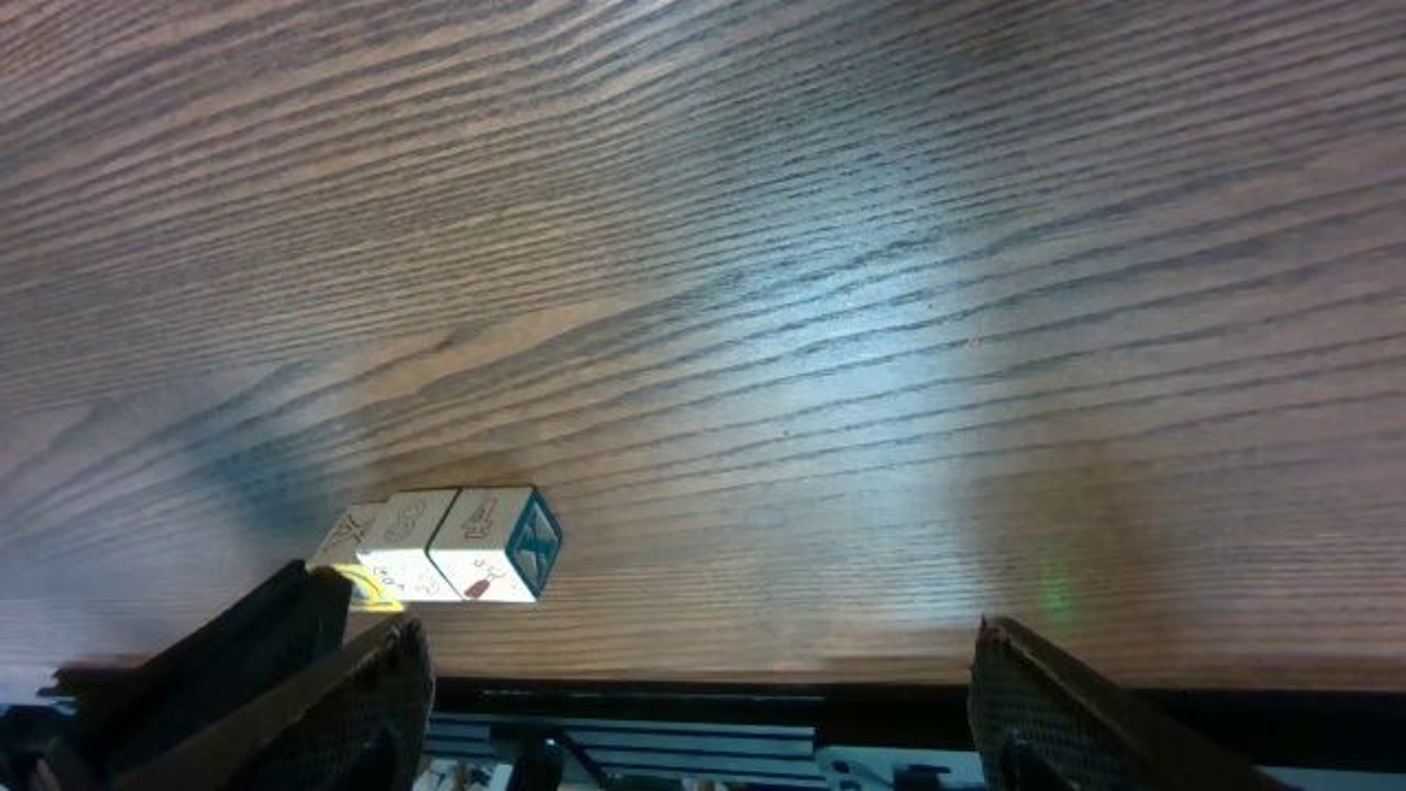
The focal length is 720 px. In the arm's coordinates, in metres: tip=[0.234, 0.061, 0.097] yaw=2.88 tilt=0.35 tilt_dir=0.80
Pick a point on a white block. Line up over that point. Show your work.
White block: at (411, 515)
Going straight down, the gripper lands at: (777, 244)
Gap right in the image: about -0.124 m
Gap up in the image: about -0.118 m
Image right, in the arm's axes = (cos(yaw), sin(yaw)) = (cos(2.88), sin(2.88)) = (-0.966, 0.259)
Image up, in the arm's axes = (-sin(yaw), cos(yaw)) = (-0.259, -0.966)
Move = gap right * image right + gap up * image up = -0.124 * (-0.966, 0.259) + (-0.118) * (-0.259, -0.966) = (0.150, 0.082) m
Target = tip + move = (0.234, 0.061) + (0.150, 0.082) = (0.384, 0.143) m
Distance to move = sqrt(0.150^2 + 0.082^2) = 0.171 m
Lined up to begin with (within 0.02 m)? 0.171 >= 0.02, so no
